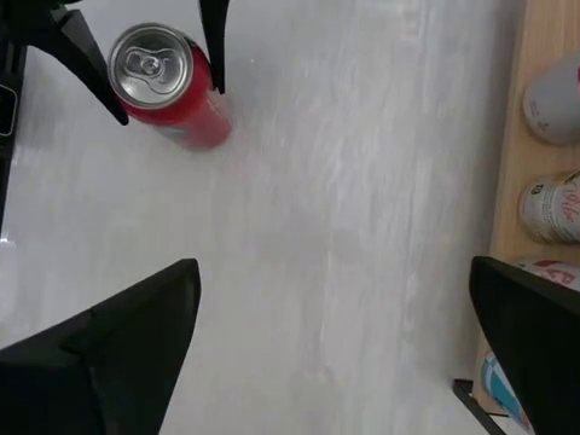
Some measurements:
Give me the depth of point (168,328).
about 87mm

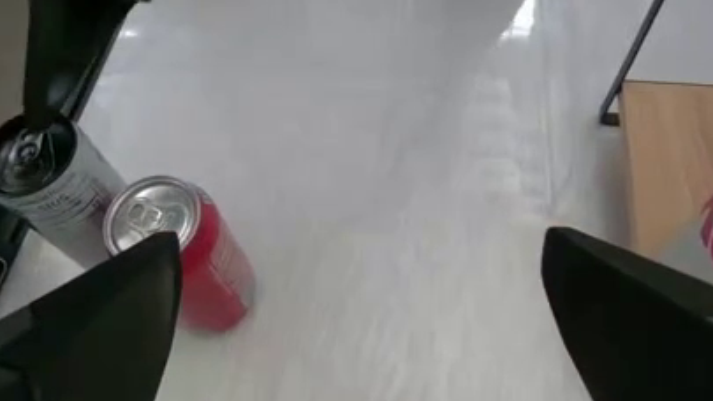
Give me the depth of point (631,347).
about 87mm

